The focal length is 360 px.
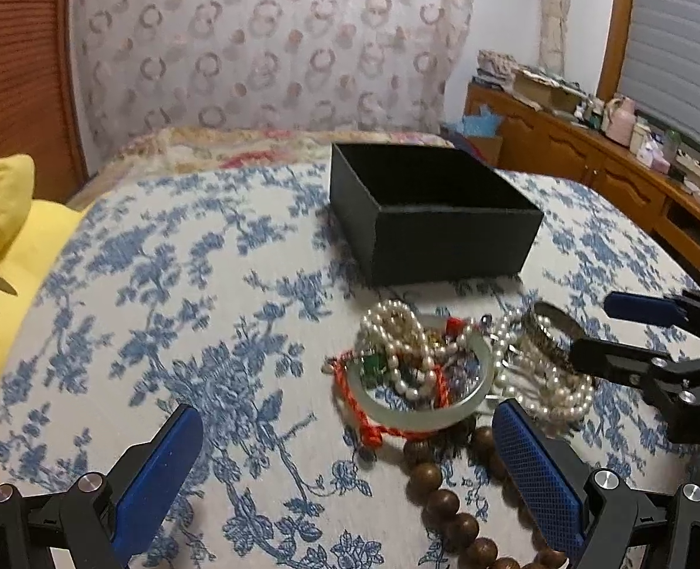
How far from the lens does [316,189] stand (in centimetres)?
34.2

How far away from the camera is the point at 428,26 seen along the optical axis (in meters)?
1.705

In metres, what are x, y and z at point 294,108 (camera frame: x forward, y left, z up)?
(1.927, 0.326, 1.035)

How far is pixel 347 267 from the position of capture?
0.249m

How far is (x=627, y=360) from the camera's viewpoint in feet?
0.408

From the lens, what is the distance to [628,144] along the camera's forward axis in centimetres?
122.2

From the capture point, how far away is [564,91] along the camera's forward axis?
1.394m

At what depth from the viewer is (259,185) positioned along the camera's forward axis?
343 mm

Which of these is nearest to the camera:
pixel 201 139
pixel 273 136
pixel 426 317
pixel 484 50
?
pixel 426 317

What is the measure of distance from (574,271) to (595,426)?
16.2 centimetres

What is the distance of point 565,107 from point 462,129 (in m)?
0.595

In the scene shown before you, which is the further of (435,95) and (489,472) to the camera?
(435,95)

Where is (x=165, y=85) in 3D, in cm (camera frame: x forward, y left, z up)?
(161.2, 102.8, 113.5)

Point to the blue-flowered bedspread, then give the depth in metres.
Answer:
(207, 267), 0.236 metres

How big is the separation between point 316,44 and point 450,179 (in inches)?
74.08

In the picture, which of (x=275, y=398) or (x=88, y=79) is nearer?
(x=275, y=398)

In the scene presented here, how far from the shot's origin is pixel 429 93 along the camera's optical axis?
6.529 ft

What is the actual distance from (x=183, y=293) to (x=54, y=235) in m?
0.418
